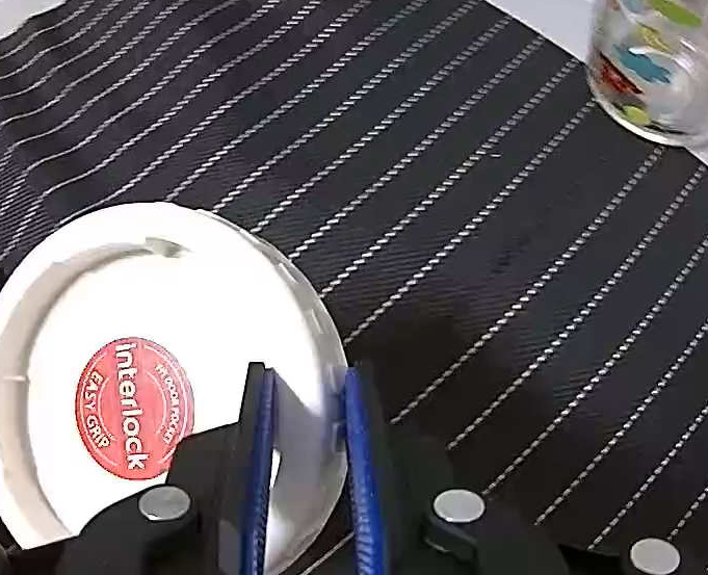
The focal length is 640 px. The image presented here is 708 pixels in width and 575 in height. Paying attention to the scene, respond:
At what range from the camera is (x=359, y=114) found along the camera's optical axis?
273 millimetres

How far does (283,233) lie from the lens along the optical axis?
0.254 metres

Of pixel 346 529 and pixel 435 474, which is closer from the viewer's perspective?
pixel 435 474

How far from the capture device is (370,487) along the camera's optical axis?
0.087 metres

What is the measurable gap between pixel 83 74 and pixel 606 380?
0.290m

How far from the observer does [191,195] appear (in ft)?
0.873

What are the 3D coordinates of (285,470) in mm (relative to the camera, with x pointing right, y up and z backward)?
(-13, -35, -118)

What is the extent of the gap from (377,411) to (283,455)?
0.024 m

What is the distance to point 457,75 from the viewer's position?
10.83 inches

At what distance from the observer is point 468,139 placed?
0.262 metres

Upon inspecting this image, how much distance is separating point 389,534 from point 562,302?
170 mm

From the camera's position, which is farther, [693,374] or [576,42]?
[576,42]

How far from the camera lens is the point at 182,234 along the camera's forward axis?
13.0 cm

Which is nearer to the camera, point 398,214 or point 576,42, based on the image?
point 398,214

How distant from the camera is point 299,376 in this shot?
0.119 m

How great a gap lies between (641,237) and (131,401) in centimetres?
19.6

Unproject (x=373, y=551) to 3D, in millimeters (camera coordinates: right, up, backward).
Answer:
(3, -34, -77)

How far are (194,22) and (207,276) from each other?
0.229m

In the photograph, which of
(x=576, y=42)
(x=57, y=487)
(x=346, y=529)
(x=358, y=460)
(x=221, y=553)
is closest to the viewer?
(x=221, y=553)

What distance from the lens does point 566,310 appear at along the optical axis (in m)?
0.229

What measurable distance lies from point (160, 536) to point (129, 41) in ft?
1.000

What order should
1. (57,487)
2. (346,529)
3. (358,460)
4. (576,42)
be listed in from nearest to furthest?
(358,460), (57,487), (346,529), (576,42)

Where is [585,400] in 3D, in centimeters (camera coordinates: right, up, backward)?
(8.2, -4.1, -21.5)
